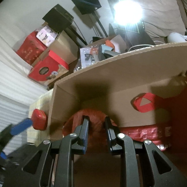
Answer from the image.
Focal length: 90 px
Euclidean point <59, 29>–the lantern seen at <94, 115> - 74 cm
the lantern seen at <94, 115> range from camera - 13 cm
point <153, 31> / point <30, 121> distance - 79 cm
